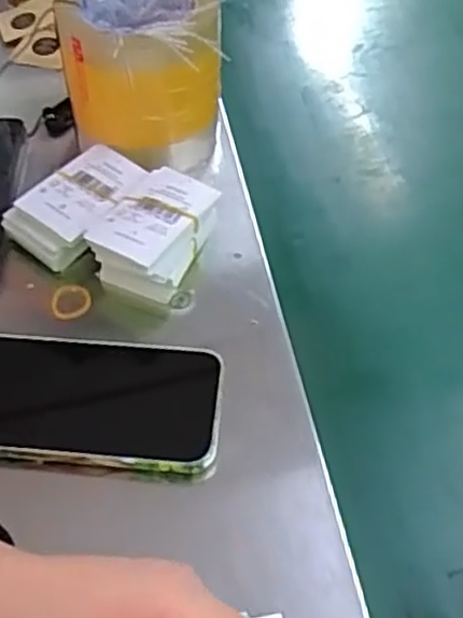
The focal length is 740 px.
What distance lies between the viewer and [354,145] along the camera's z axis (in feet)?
1.939

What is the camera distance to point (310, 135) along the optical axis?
59.4cm

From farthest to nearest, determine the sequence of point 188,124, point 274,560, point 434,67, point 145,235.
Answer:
point 434,67, point 188,124, point 145,235, point 274,560

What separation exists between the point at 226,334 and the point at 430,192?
0.221 m

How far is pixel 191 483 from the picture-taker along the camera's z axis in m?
0.411

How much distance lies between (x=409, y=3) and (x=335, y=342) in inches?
17.47

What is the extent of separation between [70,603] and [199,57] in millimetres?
326

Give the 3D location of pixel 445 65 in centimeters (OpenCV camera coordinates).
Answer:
(19.3, -22.0, 65.2)

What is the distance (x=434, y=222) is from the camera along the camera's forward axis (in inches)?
22.05

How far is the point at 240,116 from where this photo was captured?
0.592 m

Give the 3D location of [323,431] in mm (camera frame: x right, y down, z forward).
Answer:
(54, 71, 436)

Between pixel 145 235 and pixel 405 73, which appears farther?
pixel 405 73

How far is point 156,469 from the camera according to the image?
0.398 meters

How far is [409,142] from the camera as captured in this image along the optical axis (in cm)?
60.0

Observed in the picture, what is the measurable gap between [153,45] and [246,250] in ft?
0.471

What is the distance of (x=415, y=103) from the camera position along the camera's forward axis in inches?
24.58

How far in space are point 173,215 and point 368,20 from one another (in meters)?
0.370

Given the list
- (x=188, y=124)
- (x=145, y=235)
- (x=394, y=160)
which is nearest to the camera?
(x=145, y=235)

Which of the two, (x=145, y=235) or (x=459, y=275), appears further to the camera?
(x=459, y=275)

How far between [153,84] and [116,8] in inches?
3.04

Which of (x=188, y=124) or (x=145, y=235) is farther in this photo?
(x=188, y=124)

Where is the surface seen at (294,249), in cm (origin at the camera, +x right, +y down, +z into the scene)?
(4.5, -4.3, 52.2)

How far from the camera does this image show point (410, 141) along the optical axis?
60.2cm
